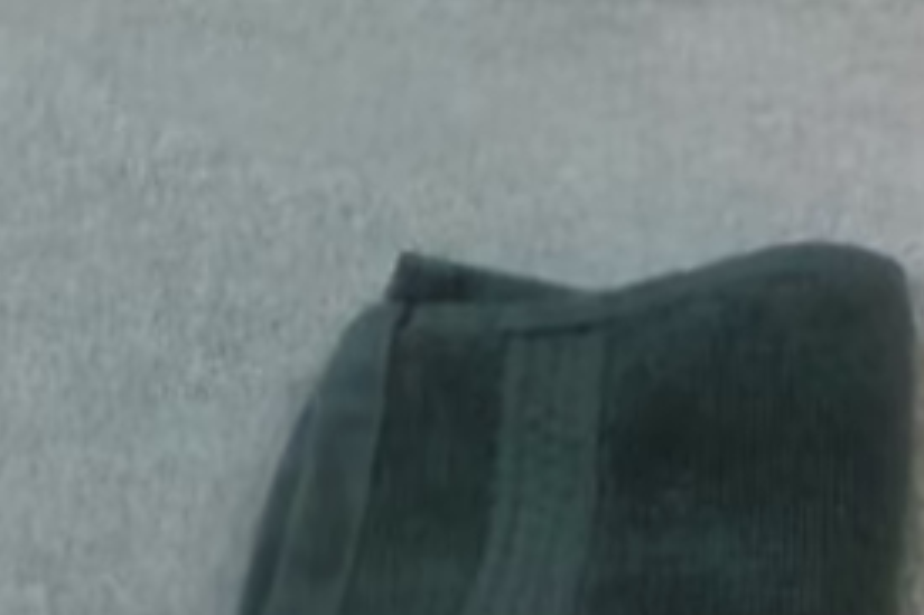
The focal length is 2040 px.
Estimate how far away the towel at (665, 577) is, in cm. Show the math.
Real size ~ 15.3 cm
Opposite edges: (256, 528), (900, 605)
Apparent size = sqrt((900 - 256)**2 + (605 - 528)**2) = 649 px
Depth = focal length * real size / apparent size = 2040 * 15.3 / 649 = 48.1 cm
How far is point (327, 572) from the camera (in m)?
0.47
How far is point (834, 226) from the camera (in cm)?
48.0
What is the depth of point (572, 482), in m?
0.46
